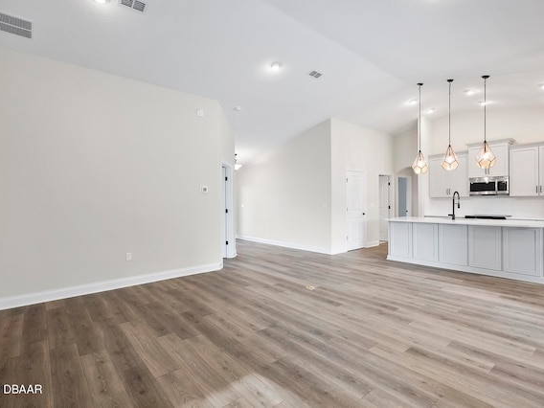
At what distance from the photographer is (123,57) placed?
13.2ft

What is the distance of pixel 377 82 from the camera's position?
5.74 meters

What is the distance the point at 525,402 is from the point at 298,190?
624 cm

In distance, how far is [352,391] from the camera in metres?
1.95

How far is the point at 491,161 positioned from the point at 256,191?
20.1 ft

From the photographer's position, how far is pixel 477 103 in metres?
6.89

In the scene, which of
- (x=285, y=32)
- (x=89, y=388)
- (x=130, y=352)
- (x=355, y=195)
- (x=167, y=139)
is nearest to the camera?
(x=89, y=388)

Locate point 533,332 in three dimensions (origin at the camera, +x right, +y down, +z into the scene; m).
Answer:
(2.61, 1.28, 2.82)

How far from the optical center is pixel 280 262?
6.07 meters

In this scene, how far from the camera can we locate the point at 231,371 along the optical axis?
86.4 inches

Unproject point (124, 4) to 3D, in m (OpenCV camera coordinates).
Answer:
(-1.69, -2.28, 3.22)

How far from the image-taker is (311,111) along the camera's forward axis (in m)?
6.54

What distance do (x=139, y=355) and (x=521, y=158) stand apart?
8311 mm

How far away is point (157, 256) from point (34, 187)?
6.33 feet

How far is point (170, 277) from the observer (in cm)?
487

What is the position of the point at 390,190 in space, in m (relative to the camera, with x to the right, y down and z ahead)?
(3.73, -0.44, 8.92)

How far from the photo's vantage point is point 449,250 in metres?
5.39

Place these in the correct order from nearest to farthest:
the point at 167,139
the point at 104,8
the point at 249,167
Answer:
the point at 104,8 < the point at 167,139 < the point at 249,167

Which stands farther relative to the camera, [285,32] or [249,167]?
[249,167]

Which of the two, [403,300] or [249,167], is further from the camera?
[249,167]

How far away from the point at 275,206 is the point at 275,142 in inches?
74.4

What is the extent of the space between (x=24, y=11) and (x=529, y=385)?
19.2 feet

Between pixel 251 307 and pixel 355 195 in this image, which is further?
pixel 355 195
